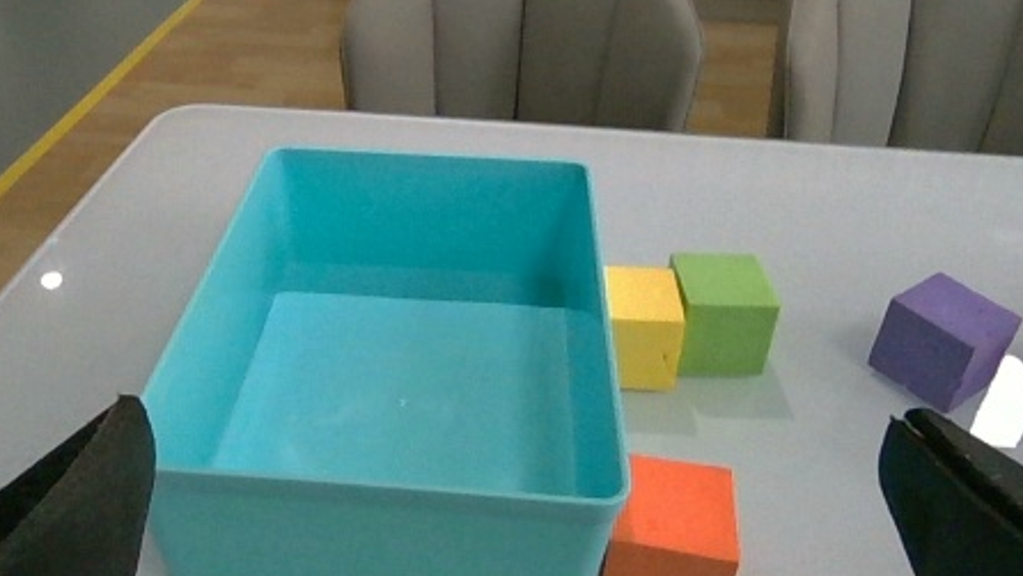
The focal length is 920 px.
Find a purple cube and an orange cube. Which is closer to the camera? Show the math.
Purple cube: pixel (941, 345), depth ≈ 57.2 cm
Orange cube: pixel (670, 563), depth ≈ 43.0 cm
Depths: 43.0 < 57.2
Closer: orange cube
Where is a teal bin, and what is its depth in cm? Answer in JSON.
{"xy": [379, 395], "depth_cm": 59.5}
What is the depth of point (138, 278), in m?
0.717
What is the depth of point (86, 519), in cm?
8.4
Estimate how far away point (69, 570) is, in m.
0.082
